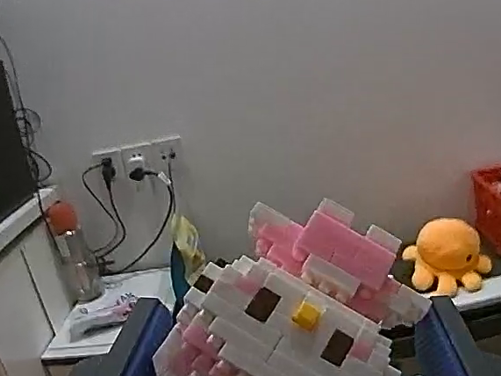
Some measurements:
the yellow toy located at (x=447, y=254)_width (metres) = 0.16
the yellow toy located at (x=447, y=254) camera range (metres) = 1.13
